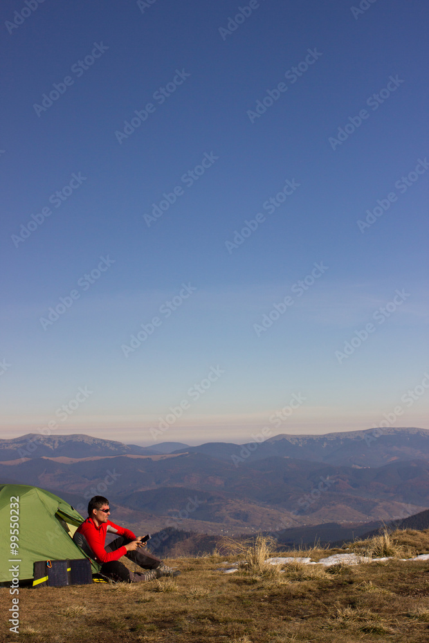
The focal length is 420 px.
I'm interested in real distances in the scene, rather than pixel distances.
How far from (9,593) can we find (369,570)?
719cm

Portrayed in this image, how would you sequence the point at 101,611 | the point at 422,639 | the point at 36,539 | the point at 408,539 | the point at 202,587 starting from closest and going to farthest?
the point at 422,639 → the point at 101,611 → the point at 202,587 → the point at 36,539 → the point at 408,539

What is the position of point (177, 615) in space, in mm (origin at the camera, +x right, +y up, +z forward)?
(-554, -4450, 6367)

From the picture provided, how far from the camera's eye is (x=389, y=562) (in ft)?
31.6

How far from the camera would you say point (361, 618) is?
585 centimetres

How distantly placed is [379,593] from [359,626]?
177cm

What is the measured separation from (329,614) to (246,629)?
4.66 feet

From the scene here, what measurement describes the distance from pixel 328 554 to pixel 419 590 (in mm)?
4885

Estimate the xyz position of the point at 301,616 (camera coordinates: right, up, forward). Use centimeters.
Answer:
(128, -437, 622)

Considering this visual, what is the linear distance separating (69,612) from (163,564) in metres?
3.45

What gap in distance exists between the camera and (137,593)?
7902mm

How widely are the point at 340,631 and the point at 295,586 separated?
2.55 metres

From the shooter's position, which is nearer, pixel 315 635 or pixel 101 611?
pixel 315 635

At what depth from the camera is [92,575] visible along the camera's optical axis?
9.25 metres

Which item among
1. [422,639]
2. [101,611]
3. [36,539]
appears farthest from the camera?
[36,539]

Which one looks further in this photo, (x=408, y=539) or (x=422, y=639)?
(x=408, y=539)

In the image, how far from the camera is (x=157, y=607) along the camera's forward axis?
6766mm

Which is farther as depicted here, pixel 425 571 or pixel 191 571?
pixel 191 571

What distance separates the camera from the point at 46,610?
6910 millimetres

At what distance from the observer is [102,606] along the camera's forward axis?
277 inches

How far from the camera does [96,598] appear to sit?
761cm

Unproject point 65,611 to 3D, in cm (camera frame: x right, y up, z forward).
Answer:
(-234, -458, 664)

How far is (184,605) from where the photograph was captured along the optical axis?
684 centimetres
